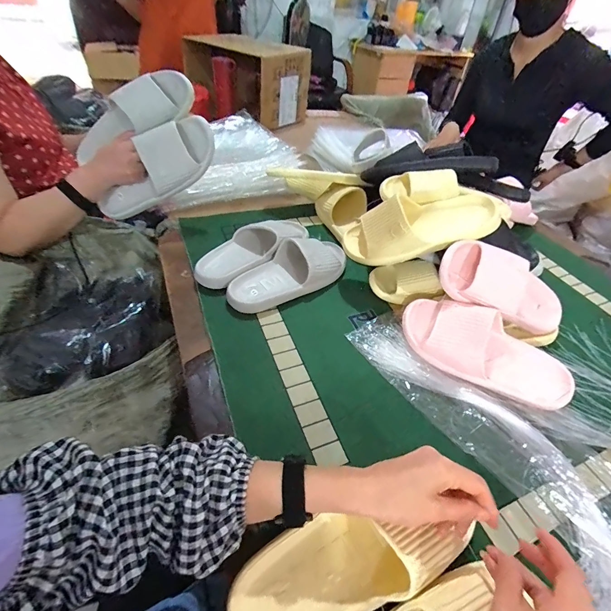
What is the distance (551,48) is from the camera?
3.297ft

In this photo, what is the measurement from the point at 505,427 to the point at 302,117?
1335 mm

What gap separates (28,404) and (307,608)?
0.471 meters

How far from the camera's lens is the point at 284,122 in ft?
4.286

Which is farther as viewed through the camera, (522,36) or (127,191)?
(522,36)

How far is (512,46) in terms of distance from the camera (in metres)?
1.040

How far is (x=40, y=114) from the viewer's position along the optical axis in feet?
2.489

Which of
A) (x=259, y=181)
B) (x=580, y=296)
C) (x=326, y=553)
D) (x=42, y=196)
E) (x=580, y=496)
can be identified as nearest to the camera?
(x=326, y=553)

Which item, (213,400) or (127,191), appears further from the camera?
(127,191)

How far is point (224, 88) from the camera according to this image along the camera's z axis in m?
1.242

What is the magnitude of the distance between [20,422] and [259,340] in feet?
1.199

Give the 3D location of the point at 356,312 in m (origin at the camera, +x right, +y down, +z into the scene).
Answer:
(0.091, 0.013, 0.600)

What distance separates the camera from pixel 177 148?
725mm

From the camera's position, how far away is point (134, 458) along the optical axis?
292 mm

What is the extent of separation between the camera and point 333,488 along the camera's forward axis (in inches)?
11.88

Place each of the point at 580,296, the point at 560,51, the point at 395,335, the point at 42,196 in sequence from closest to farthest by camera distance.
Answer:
1. the point at 395,335
2. the point at 42,196
3. the point at 580,296
4. the point at 560,51

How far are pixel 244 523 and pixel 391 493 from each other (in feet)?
0.450

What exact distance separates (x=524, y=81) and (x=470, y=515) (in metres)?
1.323

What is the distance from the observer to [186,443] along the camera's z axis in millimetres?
307

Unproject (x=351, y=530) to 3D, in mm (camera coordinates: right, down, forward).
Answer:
(50, 240, 355)

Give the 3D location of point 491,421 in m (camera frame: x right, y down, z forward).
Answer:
(0.253, 0.158, 0.452)

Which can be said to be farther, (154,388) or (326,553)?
(154,388)

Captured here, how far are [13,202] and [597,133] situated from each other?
5.175 ft
